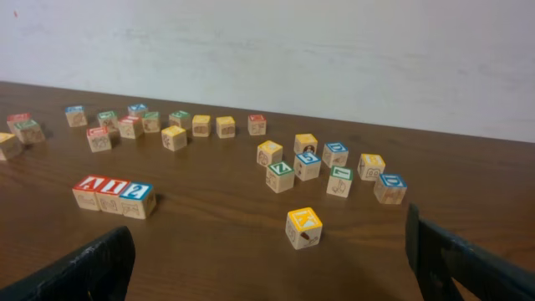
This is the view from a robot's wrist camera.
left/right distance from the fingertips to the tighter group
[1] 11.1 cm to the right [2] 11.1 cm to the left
1
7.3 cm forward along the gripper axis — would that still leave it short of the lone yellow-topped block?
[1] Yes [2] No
1
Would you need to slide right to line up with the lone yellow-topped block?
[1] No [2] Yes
2
